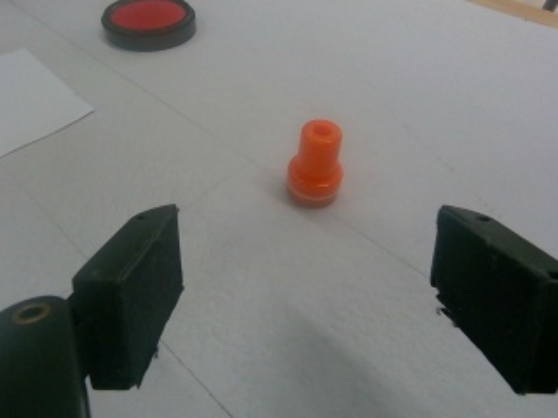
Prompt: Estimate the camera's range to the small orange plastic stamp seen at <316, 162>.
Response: 0.17 meters

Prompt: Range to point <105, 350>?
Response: 0.07 meters

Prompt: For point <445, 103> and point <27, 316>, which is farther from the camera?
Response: point <445, 103>

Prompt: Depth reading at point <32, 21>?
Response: 0.30 meters

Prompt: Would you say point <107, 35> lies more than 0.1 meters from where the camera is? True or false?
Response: true

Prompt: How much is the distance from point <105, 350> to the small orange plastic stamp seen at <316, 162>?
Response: 0.12 meters

